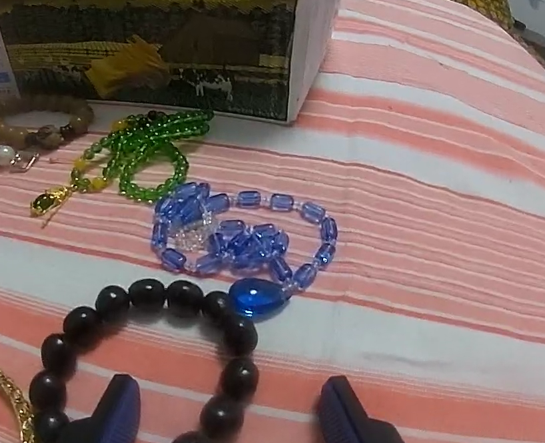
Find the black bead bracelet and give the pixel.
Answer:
(150, 382)

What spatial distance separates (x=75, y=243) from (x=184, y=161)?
0.063 meters

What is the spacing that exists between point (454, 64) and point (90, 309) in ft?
1.190

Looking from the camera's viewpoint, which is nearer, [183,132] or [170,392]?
[170,392]

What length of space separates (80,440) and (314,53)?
21.2 centimetres

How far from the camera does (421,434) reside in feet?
0.368

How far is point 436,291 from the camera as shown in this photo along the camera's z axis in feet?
0.502

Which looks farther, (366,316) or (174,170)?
(174,170)

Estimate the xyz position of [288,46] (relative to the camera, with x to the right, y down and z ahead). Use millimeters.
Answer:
(10, -89, 194)

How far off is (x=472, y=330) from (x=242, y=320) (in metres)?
0.089

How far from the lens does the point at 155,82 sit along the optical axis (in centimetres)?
22.0

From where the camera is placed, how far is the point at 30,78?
225 millimetres

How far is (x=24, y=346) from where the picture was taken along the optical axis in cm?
11.9

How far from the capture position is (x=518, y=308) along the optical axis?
0.151 meters

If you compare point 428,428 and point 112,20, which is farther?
point 112,20

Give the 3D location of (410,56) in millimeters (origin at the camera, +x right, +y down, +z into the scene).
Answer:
(124, -148, 330)

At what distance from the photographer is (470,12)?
564 millimetres

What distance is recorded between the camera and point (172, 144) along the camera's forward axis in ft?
0.648
